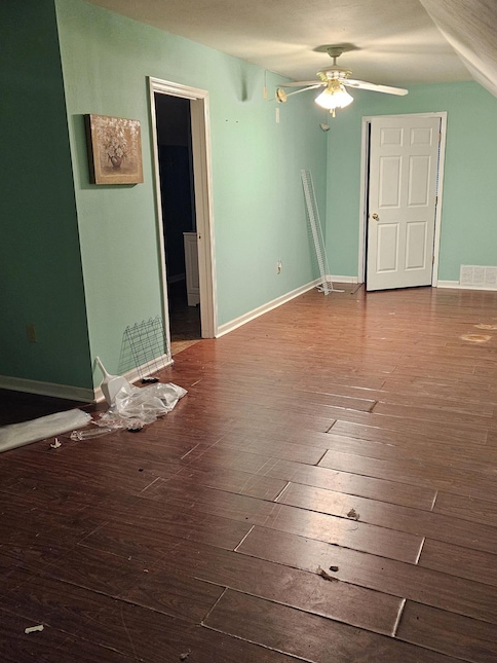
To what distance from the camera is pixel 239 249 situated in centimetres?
526

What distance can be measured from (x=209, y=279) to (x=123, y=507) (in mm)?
2636

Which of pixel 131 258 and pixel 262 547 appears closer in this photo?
pixel 262 547

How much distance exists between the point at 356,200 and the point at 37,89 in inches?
181

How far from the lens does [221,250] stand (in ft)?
16.2

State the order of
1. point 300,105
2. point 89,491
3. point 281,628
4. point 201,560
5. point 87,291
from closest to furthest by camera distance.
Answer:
point 281,628 → point 201,560 → point 89,491 → point 87,291 → point 300,105

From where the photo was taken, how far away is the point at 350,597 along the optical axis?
192 cm

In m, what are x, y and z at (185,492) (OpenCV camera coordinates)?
(-0.28, 0.73, 2.60)

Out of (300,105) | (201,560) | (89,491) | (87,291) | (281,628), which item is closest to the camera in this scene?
(281,628)

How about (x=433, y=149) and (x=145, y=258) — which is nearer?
(x=145, y=258)

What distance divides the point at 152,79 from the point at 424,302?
3724 mm

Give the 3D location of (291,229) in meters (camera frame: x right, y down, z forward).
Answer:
(0.48, -1.13, 6.36)

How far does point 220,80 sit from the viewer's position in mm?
4682

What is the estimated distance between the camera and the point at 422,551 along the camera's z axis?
6.99ft

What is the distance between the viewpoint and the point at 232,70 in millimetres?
4849

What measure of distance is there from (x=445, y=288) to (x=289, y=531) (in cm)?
530

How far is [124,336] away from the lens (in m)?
3.91

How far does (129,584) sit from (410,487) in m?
1.28

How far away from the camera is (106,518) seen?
2425 millimetres

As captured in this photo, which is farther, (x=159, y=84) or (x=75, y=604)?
(x=159, y=84)

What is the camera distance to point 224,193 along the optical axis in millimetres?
4900

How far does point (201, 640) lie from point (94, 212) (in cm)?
255

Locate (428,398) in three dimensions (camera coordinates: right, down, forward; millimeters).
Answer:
(1131, 418, 3570)
